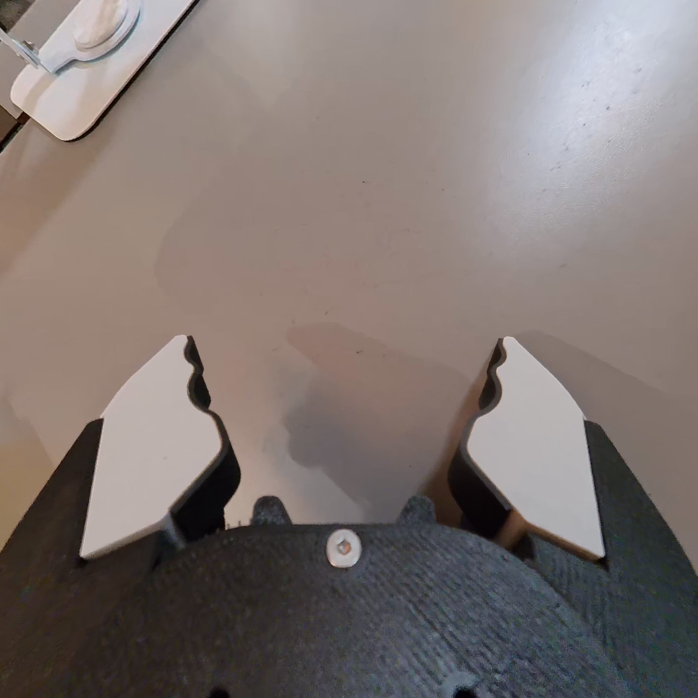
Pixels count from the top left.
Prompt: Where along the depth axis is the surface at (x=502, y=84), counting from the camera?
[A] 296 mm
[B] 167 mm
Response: B

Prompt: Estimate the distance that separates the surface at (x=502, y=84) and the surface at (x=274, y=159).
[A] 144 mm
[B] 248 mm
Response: A

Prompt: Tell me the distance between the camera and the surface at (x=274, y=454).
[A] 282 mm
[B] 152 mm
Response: B

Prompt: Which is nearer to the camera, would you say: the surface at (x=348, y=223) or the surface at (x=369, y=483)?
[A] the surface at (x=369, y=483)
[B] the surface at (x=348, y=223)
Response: A

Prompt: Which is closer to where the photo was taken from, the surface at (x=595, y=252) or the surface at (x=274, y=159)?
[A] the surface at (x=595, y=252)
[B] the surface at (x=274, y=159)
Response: A

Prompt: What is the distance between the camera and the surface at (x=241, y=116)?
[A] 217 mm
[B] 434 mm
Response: A

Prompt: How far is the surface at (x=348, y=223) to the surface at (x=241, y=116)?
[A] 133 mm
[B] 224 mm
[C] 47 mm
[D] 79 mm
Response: A

